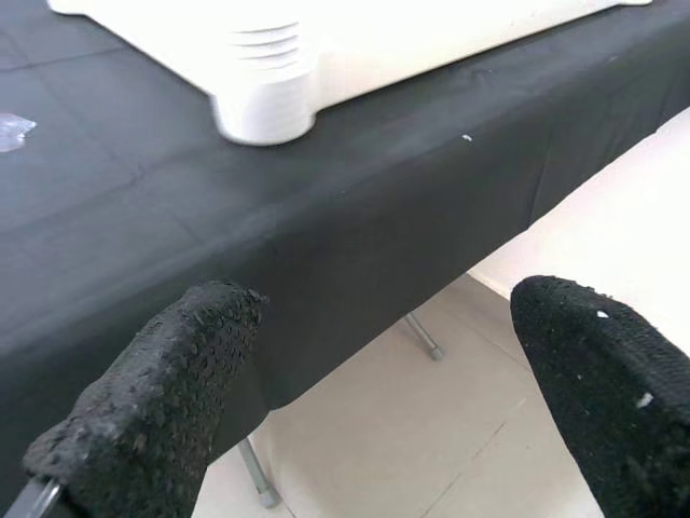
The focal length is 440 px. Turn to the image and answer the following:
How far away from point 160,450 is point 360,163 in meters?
0.197

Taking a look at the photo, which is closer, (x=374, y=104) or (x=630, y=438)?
(x=630, y=438)

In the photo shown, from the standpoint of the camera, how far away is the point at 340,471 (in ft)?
2.798

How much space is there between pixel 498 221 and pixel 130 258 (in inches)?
9.23

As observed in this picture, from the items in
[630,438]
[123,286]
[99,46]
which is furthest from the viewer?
[99,46]

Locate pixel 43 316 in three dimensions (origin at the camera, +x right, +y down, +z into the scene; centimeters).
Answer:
(-11.6, 2.1, 16.6)

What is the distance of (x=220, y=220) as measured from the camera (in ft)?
0.681

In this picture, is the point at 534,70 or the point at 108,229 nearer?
the point at 108,229

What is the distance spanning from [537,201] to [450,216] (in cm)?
10.9

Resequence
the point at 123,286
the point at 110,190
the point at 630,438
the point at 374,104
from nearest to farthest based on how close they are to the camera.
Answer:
1. the point at 630,438
2. the point at 123,286
3. the point at 110,190
4. the point at 374,104

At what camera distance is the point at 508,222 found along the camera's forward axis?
1.052 feet

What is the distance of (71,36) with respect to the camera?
41.5 centimetres

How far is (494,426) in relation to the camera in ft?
2.991

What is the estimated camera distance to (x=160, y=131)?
273 millimetres

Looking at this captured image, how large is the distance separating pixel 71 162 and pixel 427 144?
7.92 inches

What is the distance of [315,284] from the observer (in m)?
0.221

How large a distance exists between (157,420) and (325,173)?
18.5 centimetres

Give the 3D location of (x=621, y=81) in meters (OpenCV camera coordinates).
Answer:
(0.218, -0.145, 0.349)

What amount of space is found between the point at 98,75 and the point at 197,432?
369 millimetres

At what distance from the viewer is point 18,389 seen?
0.155 m

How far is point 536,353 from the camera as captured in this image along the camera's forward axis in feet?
0.301

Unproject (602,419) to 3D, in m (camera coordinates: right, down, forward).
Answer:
(0.041, 0.025, 0.071)
